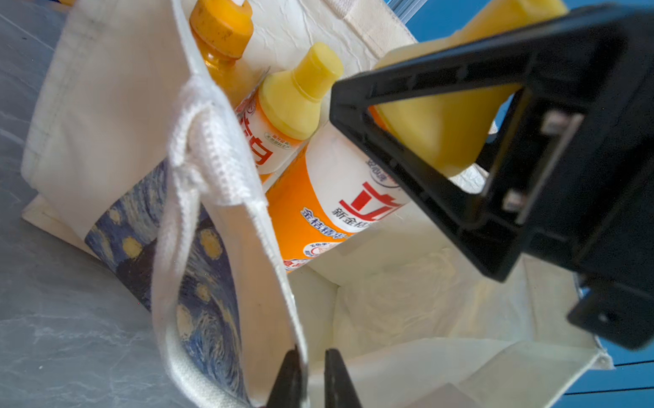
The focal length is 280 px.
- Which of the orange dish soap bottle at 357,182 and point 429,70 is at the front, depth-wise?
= point 429,70
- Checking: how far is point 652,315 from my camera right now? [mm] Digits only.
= 77
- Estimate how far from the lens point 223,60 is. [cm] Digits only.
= 18.1
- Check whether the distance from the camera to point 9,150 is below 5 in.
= no
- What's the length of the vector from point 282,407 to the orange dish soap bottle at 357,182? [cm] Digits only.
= 9.4
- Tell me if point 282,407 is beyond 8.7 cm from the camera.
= no
